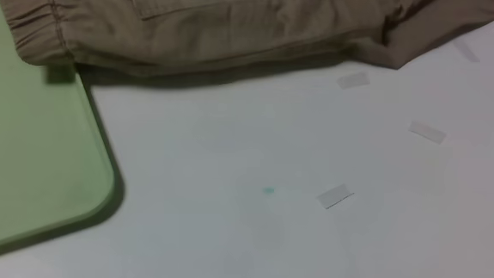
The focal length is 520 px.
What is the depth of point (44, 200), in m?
0.398
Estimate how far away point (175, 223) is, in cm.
39.4
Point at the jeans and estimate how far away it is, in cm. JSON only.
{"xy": [202, 27], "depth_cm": 45.0}
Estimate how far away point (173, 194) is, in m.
0.408
